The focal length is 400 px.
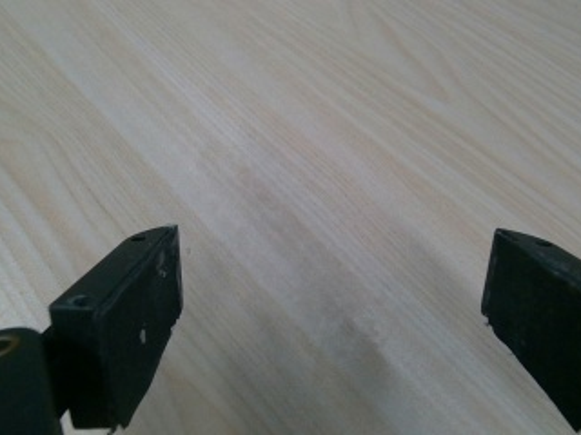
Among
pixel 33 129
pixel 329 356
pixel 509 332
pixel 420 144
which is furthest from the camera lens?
pixel 420 144

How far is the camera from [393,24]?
8.24 inches

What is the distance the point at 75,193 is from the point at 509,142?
0.18 metres

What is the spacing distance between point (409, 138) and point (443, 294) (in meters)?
0.07

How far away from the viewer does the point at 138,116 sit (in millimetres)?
155

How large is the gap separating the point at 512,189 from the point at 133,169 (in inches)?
6.05

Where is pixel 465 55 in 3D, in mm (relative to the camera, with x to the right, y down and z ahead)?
(93, -86, 206)

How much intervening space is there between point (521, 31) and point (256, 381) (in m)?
0.24

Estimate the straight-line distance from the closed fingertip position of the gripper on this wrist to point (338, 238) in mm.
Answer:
31

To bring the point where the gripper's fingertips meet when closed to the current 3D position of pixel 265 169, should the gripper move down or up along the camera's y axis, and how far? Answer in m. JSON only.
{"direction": "up", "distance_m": 0.025}

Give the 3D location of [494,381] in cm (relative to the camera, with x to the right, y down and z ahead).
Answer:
(6.6, 5.3, 12.7)

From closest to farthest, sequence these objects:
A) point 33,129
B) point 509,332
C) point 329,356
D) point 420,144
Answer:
point 509,332
point 329,356
point 33,129
point 420,144

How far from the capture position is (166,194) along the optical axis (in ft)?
0.46

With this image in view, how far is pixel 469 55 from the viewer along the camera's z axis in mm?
207

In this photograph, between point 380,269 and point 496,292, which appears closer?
point 496,292

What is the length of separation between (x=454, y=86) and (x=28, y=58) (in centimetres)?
19.0

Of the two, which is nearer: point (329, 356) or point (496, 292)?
point (496, 292)

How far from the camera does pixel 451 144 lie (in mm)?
174

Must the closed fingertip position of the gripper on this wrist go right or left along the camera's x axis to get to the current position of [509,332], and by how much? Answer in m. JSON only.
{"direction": "right", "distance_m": 0.040}

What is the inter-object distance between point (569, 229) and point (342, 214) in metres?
0.10

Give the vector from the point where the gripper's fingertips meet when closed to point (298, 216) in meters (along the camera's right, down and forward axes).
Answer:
(-0.007, -0.007, 0.032)

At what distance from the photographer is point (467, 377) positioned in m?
0.13

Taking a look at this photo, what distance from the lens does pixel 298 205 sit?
0.15 meters

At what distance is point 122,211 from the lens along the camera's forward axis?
135 mm

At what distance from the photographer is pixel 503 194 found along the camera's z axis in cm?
16.5

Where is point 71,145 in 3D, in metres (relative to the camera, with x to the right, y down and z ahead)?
(-0.080, -0.026, 0.144)

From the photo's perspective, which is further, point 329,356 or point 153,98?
point 153,98
